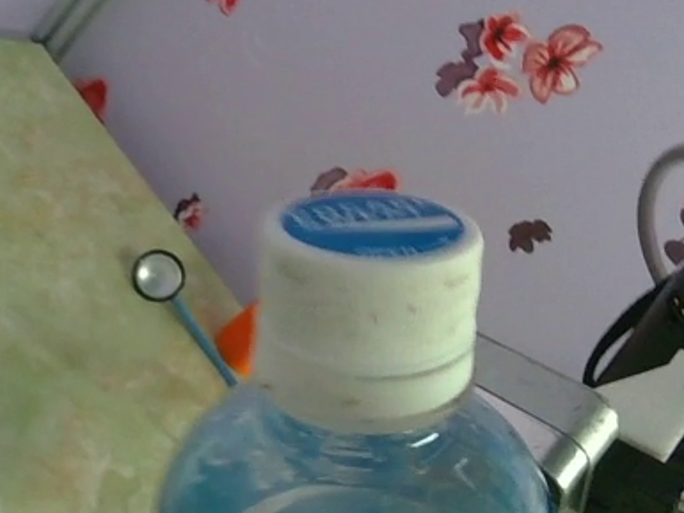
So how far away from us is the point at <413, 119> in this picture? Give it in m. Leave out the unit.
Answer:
0.702
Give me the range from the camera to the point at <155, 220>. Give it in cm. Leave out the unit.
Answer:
69.8
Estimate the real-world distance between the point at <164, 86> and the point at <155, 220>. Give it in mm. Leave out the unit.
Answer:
168
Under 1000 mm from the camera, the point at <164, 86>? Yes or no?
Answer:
yes
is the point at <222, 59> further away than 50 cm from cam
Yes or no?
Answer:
yes
